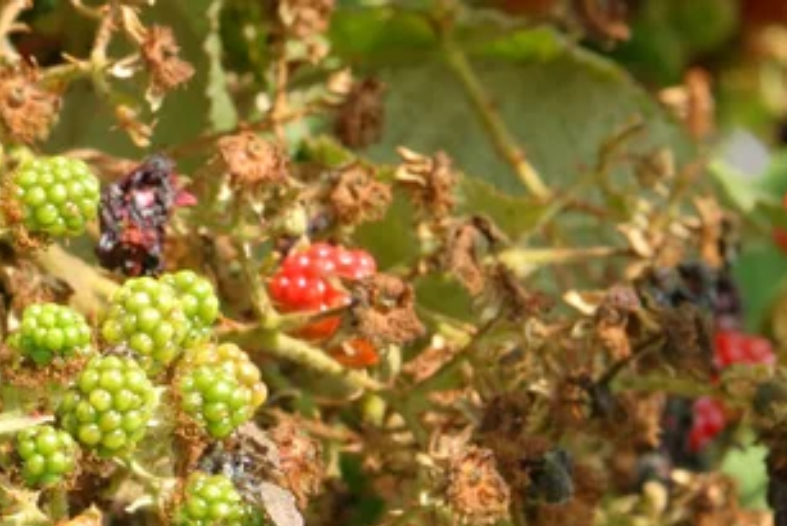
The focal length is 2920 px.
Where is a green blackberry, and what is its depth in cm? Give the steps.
Pixel: (108, 406)
Endpoints: (88, 450), (132, 360)
Apparent span = √((132 − 88)² + (450 − 360)²) = 100 px
Real span ≈ 1.2 cm
Depth = focal length × real span / apparent span = 2920 × 1.2 / 100 = 35.0 cm
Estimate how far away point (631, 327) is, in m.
0.431
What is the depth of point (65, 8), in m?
0.461
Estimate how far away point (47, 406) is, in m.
0.376
